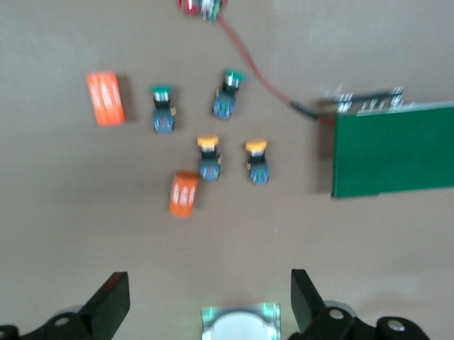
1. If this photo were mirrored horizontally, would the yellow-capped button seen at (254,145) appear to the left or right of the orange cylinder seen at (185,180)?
Left.
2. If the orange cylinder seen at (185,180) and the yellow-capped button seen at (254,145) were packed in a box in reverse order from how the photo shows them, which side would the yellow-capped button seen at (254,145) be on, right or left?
Left.
